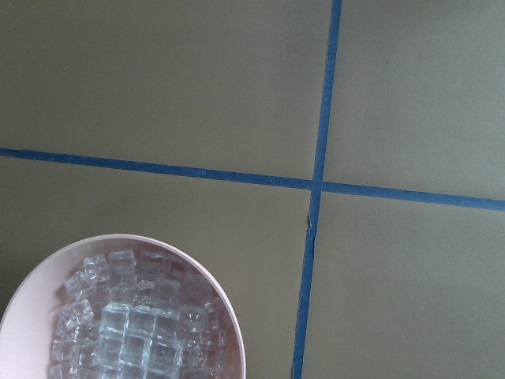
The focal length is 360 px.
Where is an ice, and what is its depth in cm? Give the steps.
Pixel: (136, 347)
Edge pixels: (132, 364), (138, 336)
Size in the image = √((138 − 132)² + (364 − 336)²) = 29 px
Real size ≈ 2.5 cm
Distance from the camera = focal length × real size ÷ size in the image = 360 × 2.5 ÷ 29 = 31.0 cm
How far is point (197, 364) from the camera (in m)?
0.324
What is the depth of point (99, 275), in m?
0.333
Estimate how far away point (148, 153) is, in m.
0.395
